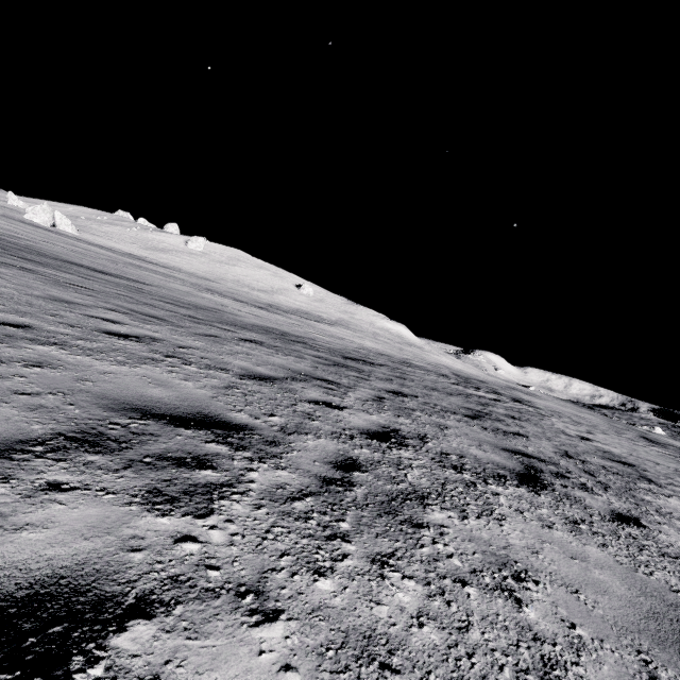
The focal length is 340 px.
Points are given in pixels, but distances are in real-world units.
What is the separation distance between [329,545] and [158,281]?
23709mm

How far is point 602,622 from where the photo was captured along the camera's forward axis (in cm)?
204

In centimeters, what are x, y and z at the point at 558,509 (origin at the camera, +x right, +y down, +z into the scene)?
(246, 191, 384)

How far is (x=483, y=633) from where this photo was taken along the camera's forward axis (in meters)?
1.63

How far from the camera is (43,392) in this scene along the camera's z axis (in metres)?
2.56

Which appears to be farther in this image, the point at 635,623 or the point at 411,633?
the point at 635,623

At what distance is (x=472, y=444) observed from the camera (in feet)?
18.4

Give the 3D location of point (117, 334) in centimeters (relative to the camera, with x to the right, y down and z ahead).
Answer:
(-336, -9, 513)

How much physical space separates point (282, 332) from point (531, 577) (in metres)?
14.0

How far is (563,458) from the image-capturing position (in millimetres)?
7121

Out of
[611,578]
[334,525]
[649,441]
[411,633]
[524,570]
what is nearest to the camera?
[411,633]

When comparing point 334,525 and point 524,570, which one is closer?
point 334,525

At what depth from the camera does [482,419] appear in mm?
8953

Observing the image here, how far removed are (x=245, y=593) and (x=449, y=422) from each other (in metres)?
6.16

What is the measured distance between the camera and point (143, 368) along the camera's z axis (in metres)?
3.94

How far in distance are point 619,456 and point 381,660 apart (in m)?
13.0

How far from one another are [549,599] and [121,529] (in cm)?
245

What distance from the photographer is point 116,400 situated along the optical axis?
285 centimetres

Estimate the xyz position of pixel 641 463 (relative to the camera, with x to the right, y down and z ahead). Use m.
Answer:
(9.41, 3.87, 10.62)

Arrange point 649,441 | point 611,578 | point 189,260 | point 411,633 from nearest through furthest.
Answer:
point 411,633, point 611,578, point 649,441, point 189,260

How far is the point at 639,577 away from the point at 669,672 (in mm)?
1246

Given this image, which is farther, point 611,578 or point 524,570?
point 611,578

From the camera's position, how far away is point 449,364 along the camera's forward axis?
54281 millimetres
